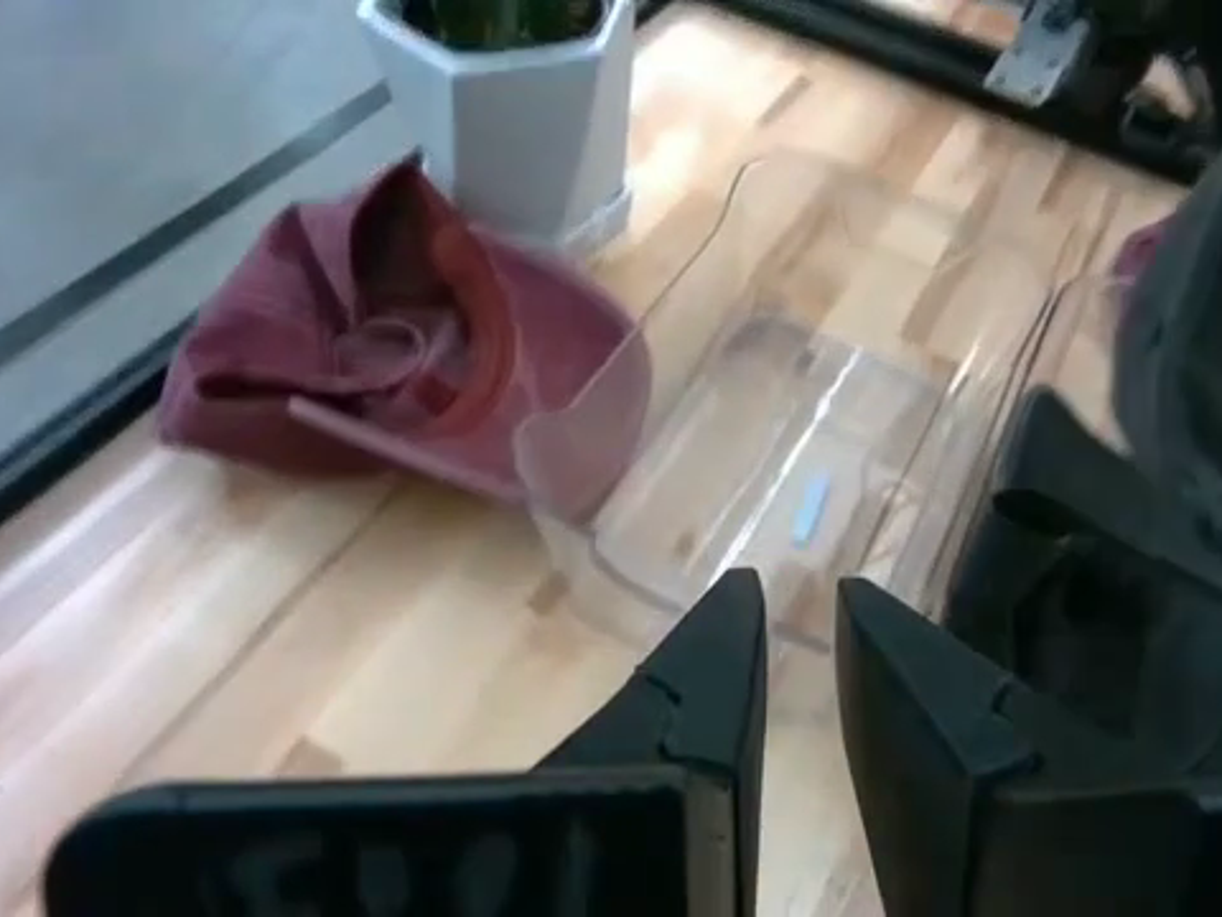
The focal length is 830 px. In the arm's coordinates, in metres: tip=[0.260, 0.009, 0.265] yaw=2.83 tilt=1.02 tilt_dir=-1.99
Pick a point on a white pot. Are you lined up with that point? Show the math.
White pot: pixel (515, 115)
Spot straight below the gripper: below the image
Gap right in the image ~ -0.103 m
Gap up in the image ~ 0.355 m
Image right, in the arm's axes = (cos(yaw), sin(yaw)) = (cos(2.83), sin(2.83)) = (-0.952, 0.307)
Image up, in the arm's axes = (-sin(yaw), cos(yaw)) = (-0.307, -0.952)
Move = gap right * image right + gap up * image up = -0.103 * (-0.952, 0.307) + 0.355 * (-0.307, -0.952) = (-0.011, -0.370) m
Target = tip + move = (0.260, 0.009) + (-0.011, -0.370) = (0.249, -0.361) m
Length of the move = sqrt((-0.011)**2 + (-0.370)**2) = 0.370 m
Lined up (within 0.02 m)? 0.370 >= 0.02, so no
